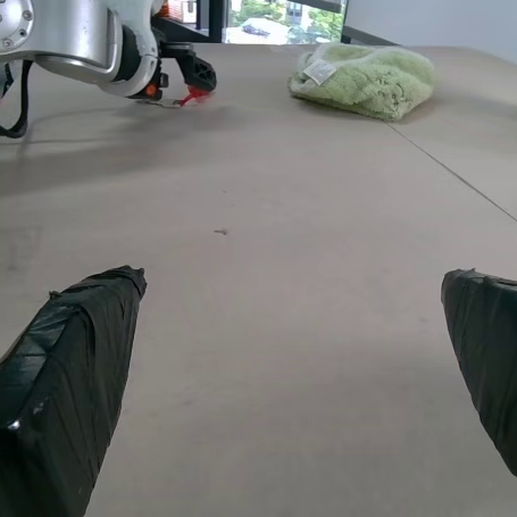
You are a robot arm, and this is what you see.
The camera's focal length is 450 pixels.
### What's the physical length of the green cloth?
147 mm

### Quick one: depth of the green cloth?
447 mm

